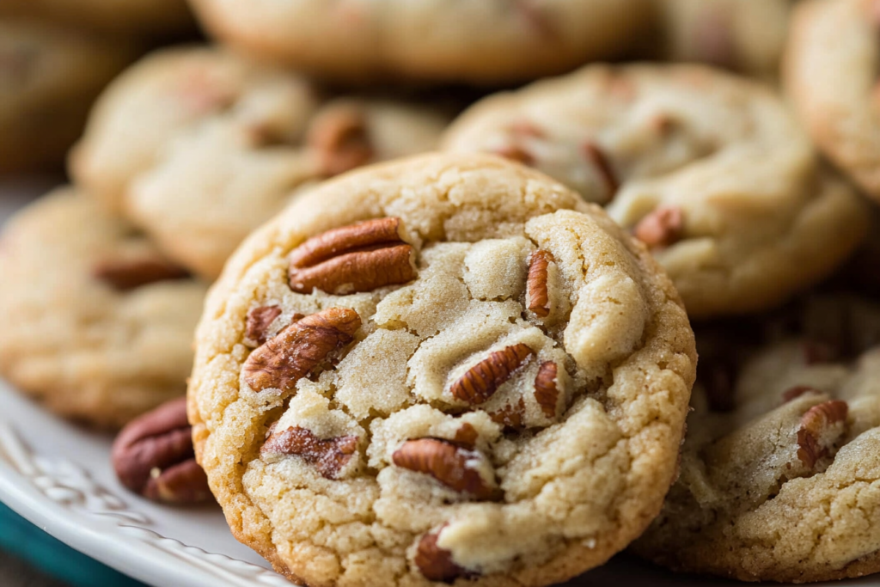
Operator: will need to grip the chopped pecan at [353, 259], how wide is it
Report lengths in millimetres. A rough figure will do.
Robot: 10mm
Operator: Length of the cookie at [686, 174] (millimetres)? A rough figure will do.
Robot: 68mm
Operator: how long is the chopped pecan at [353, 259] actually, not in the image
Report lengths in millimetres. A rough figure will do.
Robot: 19mm
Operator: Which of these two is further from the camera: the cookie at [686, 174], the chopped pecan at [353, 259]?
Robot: The cookie
